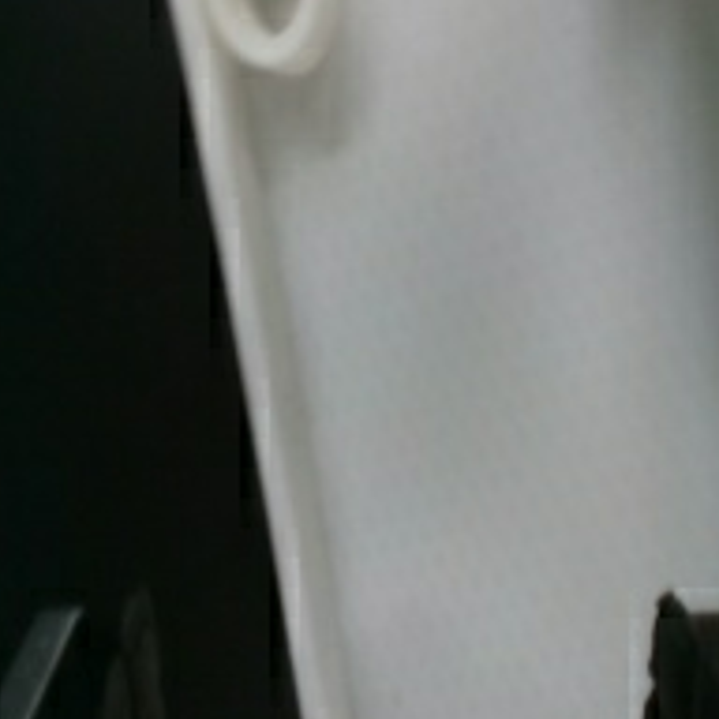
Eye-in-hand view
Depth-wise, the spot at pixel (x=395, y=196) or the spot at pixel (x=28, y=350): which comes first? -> spot at pixel (x=395, y=196)
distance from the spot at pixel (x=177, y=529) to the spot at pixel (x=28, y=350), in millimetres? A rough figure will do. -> 65
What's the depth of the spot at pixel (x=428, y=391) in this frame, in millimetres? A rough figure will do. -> 190
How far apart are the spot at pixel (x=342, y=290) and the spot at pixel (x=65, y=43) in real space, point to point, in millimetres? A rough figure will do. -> 105
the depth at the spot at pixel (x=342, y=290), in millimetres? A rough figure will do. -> 191
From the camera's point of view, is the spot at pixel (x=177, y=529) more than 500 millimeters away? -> no
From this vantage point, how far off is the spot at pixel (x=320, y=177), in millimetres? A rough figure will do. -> 189
